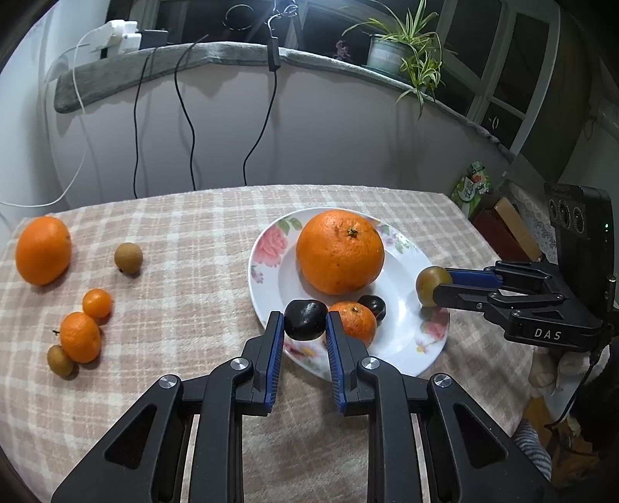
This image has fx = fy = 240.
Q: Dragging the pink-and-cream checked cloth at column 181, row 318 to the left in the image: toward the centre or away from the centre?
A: away from the centre
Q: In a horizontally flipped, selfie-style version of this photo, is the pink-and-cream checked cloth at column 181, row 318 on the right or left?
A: right
